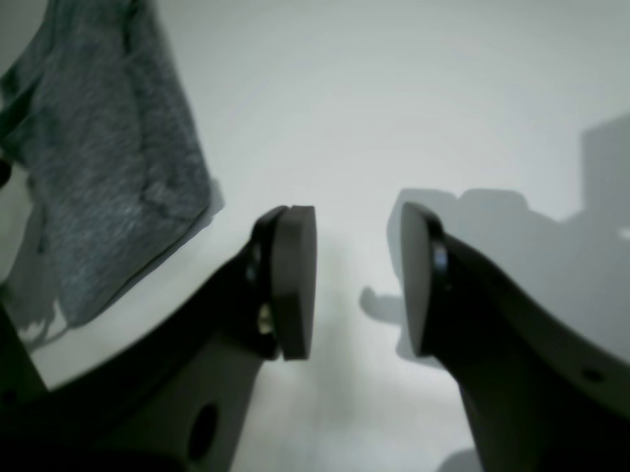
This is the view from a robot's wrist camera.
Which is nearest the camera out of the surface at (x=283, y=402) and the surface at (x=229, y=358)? surface at (x=229, y=358)
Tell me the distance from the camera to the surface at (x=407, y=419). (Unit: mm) 153
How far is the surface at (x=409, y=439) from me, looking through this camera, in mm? 152
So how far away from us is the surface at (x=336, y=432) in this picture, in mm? 171
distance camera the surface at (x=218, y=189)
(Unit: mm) 241
